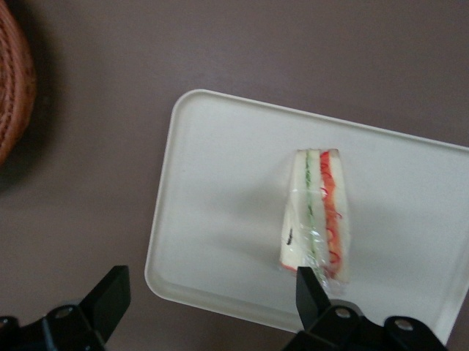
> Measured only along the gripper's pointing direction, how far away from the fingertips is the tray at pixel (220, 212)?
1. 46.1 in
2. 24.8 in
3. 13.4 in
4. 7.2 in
4
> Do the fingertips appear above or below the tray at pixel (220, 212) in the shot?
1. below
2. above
1
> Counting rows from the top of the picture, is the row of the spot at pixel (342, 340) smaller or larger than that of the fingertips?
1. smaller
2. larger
2
